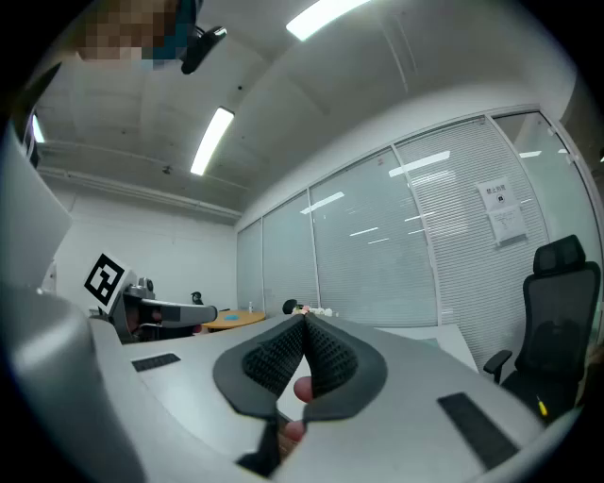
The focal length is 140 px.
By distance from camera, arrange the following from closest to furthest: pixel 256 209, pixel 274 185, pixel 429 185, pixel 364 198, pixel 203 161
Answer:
1. pixel 429 185
2. pixel 364 198
3. pixel 203 161
4. pixel 274 185
5. pixel 256 209

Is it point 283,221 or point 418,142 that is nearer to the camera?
point 418,142

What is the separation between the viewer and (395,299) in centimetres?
106.9

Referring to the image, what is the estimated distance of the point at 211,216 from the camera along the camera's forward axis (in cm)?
312.7

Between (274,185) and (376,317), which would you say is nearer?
(376,317)

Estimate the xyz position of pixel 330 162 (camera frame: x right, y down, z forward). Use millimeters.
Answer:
(364, -1044, 1742)

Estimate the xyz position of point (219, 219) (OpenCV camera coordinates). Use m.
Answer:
(-2.075, -0.549, 3.235)

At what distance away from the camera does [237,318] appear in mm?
1836

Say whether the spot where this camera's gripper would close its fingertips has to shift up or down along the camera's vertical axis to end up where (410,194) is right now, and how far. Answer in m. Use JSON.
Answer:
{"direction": "up", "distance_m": 0.478}

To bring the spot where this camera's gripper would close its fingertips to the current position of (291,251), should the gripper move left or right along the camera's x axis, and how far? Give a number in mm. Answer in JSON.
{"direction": "left", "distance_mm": 163}

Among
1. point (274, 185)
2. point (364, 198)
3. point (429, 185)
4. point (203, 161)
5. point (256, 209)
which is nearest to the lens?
point (429, 185)

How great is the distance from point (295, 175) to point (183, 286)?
3044mm

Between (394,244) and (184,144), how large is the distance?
3.73 m

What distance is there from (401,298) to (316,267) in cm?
94.1

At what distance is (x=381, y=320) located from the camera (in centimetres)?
110.9

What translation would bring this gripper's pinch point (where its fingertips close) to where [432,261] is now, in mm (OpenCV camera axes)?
(1037, 109, 801)

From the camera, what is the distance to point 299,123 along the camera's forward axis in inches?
85.39

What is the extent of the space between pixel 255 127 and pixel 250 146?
427 mm

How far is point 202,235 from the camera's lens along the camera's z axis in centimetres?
287.7

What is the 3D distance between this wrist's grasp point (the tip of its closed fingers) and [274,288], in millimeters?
2171

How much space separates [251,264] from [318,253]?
1.57 meters

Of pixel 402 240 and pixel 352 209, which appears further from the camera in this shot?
pixel 352 209

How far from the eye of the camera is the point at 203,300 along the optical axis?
252.2 centimetres

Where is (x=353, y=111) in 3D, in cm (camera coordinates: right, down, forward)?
(72.4, -187.7, 158.8)

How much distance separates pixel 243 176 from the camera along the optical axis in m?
3.21

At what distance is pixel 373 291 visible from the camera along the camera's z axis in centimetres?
121.4

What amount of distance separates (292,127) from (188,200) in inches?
100.30
